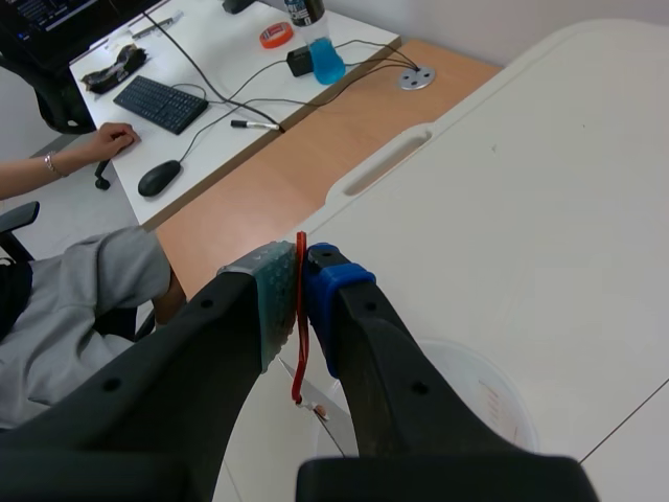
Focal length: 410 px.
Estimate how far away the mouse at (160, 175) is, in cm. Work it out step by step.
True size ≈ 10.7 cm
Edges: (141, 195), (176, 160)
Apparent size = √((176 − 141)² + (195 − 160)²) = 49 px
Distance = focal length × true size ÷ apparent size = 410 × 10.7 ÷ 49 = 89.5 cm
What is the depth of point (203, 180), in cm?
85.3
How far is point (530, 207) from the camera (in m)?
0.319
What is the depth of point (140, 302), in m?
1.137
